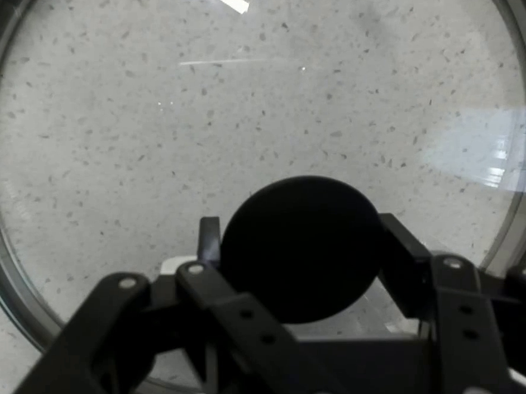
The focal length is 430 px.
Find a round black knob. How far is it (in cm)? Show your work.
Location: (302, 276)
Edges: (244, 202), (366, 290)
Size in the image = √((366 − 244)² + (290 − 202)²) = 150 px
True size ≈ 5.4 cm
Distance = focal length × true size ÷ size in the image = 430 × 5.4 ÷ 150 = 15.5 cm
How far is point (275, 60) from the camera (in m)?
0.192
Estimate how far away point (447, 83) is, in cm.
20.1
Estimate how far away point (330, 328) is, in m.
0.246
